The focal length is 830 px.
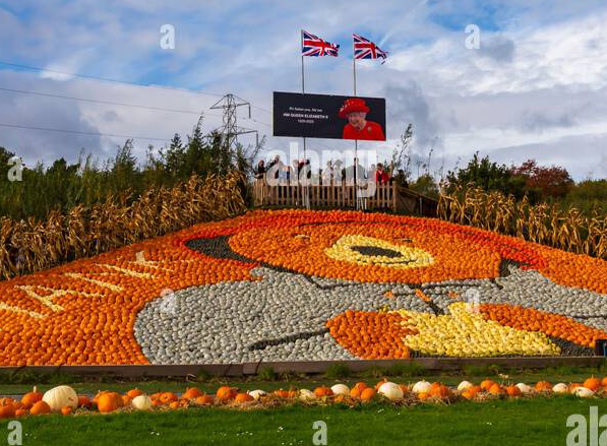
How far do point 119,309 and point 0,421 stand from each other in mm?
8343

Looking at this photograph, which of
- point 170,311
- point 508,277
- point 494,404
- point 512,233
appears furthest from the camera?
point 512,233

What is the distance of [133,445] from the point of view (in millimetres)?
6543

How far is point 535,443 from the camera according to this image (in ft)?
22.6

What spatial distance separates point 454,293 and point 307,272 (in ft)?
11.2

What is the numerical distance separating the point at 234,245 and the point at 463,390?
12251mm

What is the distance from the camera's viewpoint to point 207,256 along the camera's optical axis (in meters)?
20.2

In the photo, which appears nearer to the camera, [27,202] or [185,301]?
[185,301]

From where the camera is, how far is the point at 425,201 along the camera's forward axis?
28.1 metres

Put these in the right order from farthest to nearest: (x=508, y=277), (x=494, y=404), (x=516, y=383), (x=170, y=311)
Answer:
(x=508, y=277) → (x=170, y=311) → (x=516, y=383) → (x=494, y=404)

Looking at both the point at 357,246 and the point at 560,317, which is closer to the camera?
the point at 560,317

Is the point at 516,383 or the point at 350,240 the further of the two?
the point at 350,240

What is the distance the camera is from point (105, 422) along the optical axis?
24.5 ft

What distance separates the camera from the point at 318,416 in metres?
8.12

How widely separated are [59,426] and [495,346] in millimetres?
9519

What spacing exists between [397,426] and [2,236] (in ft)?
43.7

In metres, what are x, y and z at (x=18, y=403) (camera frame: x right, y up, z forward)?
(-3.11, -1.98, 9.12)

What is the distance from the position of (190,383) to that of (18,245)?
26.4ft

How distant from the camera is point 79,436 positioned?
22.5ft

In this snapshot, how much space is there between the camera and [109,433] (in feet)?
23.0

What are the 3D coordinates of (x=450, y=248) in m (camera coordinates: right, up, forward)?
(3.96, -0.68, 22.05)

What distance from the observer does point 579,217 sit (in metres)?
24.6

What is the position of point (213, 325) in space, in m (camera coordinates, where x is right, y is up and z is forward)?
(-1.67, -1.90, 15.35)
